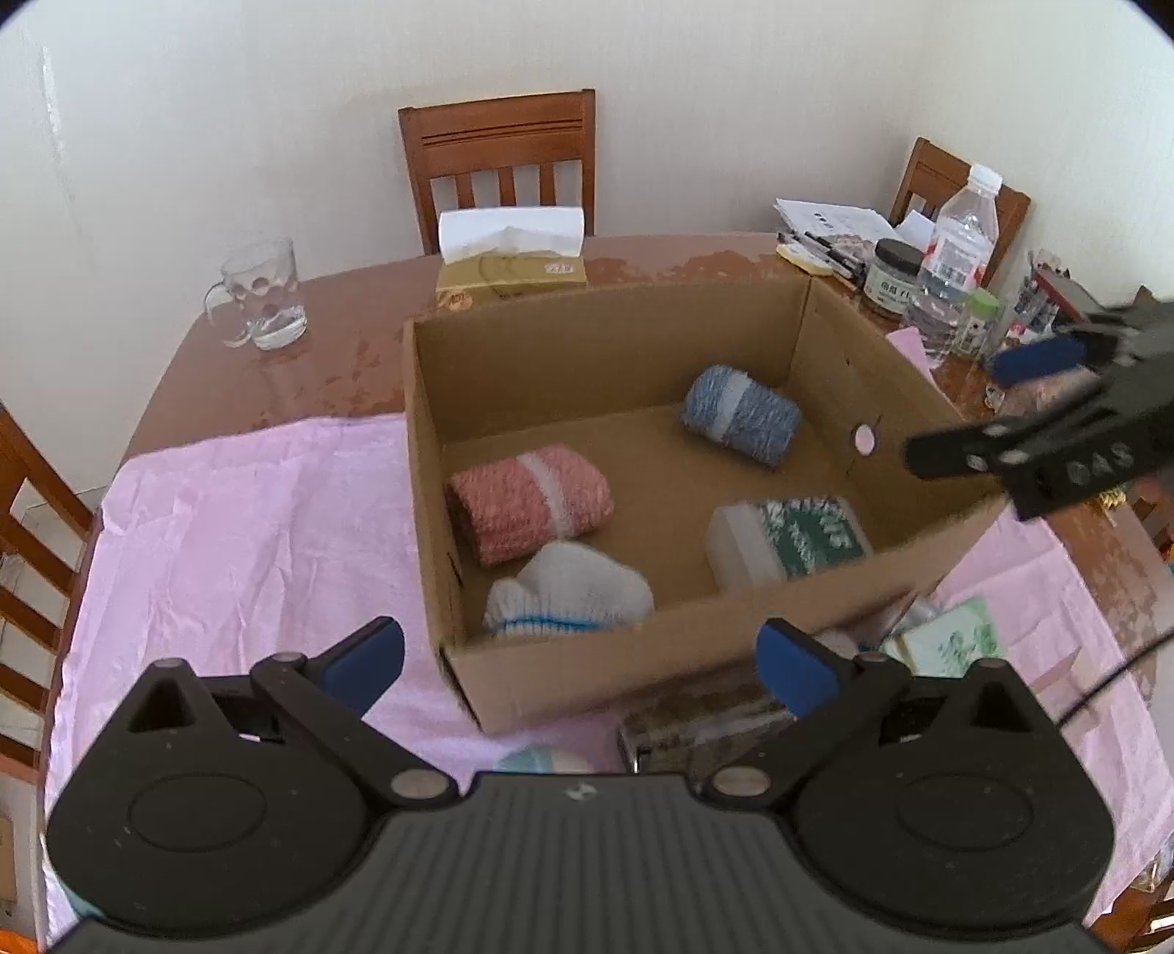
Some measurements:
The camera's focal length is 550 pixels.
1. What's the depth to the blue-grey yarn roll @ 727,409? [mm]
349 mm
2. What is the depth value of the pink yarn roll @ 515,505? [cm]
29.9 cm
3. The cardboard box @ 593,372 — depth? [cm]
36.4 cm
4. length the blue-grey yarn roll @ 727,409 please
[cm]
7.7 cm
